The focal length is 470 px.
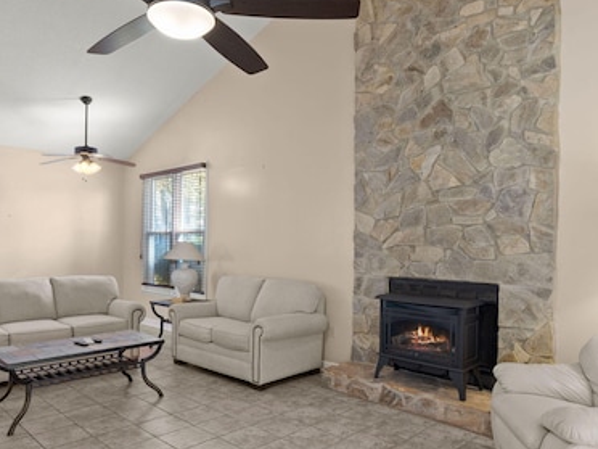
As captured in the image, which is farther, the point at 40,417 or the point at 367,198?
the point at 367,198

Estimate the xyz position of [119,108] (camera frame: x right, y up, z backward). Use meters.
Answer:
(-2.41, 1.54, -6.31)

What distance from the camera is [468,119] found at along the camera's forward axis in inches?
156

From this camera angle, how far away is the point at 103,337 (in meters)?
4.00

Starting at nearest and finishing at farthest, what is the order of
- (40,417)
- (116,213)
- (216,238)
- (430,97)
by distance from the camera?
1. (40,417)
2. (430,97)
3. (216,238)
4. (116,213)

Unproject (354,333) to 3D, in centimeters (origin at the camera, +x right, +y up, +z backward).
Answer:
(53, -106, -455)

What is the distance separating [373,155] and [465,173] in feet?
2.94

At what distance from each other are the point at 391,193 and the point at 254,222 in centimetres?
182

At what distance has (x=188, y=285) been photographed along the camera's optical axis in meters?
5.87

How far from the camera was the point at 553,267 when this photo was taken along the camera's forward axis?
3523 mm

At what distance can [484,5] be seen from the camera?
12.8 feet

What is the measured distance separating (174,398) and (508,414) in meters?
2.59

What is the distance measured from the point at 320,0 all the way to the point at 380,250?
247 cm

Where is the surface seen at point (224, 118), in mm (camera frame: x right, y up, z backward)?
(-956, 1336, -6019)

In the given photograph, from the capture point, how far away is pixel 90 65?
5.28m

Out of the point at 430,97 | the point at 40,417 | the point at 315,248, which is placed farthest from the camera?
the point at 315,248

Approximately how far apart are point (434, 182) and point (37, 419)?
367 cm

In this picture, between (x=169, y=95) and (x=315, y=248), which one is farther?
(x=169, y=95)

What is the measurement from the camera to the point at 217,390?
4.14 m

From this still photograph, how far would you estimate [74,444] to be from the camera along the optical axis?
9.78ft

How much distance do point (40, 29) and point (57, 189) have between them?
122 inches

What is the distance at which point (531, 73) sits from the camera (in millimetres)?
3675

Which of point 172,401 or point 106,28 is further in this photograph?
point 106,28
